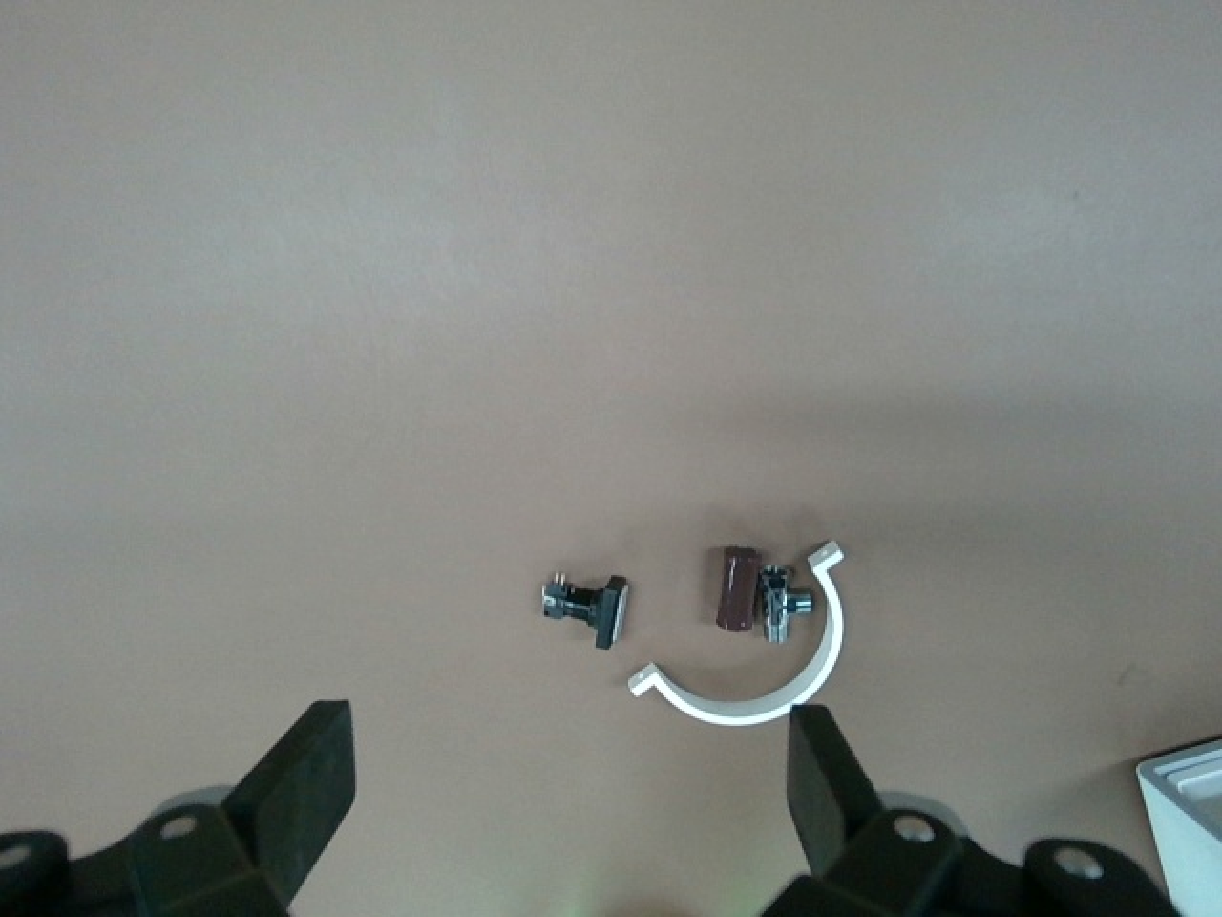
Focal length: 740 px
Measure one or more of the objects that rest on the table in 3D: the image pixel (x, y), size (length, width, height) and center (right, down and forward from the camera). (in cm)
- metal pipe fitting: [779, 602]; [6.0, 3.8, 1.9]; [13.6, 11.3, 58.0] cm

